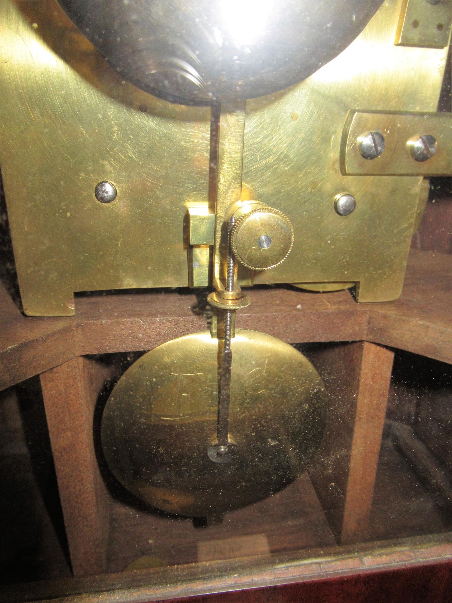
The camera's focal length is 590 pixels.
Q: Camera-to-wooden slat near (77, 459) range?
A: Approx. 21.3 cm
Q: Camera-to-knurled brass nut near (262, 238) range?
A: Approx. 16.3 cm
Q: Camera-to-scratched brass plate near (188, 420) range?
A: Approx. 19.8 cm
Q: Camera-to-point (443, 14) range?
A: Approx. 17.9 cm
